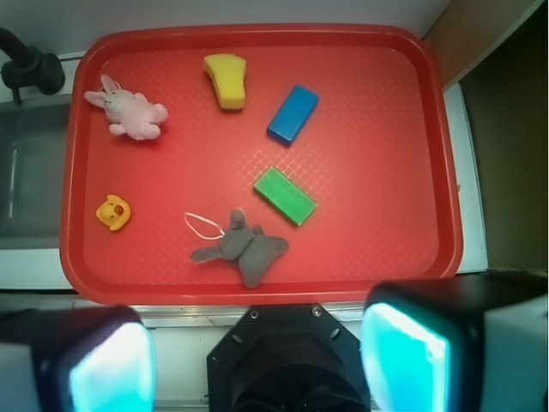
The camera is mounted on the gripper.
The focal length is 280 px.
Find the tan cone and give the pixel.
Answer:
can't see any tan cone
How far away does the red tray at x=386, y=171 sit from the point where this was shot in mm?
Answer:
297
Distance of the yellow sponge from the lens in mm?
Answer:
285
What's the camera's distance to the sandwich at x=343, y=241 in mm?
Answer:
no sandwich in this image
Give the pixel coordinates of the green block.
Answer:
x=286, y=195
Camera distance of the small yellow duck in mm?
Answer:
282
